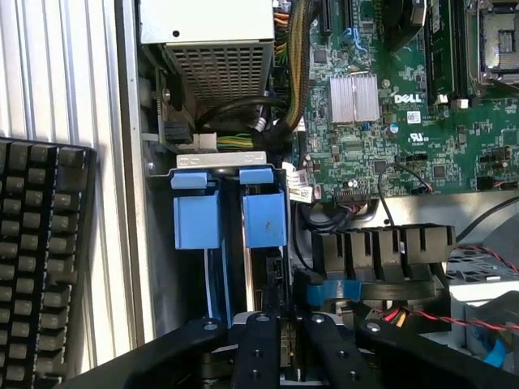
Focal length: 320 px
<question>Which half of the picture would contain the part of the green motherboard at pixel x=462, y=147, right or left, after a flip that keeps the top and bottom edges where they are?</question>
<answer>Left.</answer>
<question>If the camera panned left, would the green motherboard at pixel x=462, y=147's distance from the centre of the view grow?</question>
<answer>Yes.</answer>
